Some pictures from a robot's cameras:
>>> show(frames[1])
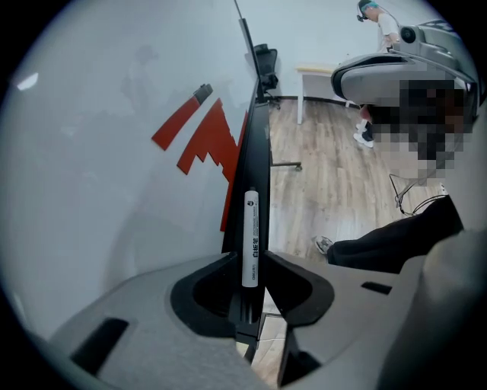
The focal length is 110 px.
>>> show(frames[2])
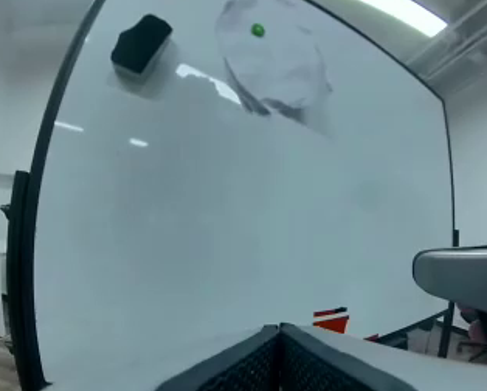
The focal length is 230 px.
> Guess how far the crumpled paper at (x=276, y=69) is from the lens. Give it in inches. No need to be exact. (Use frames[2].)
18in.
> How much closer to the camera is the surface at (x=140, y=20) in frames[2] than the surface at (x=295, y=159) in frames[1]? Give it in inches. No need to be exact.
30in.
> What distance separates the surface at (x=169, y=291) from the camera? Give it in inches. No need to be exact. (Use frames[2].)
13in.
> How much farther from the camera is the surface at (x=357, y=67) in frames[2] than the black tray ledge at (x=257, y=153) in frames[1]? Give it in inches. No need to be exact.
16in.
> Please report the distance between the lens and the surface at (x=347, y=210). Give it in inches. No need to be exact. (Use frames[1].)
30in.
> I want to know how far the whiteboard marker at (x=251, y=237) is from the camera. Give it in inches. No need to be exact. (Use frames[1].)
4in.
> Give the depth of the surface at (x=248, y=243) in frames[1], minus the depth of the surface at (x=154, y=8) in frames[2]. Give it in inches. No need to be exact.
-11in.
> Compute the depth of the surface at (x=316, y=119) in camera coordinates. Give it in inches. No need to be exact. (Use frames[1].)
52in.
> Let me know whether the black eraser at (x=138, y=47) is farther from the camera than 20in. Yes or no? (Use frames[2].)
No.
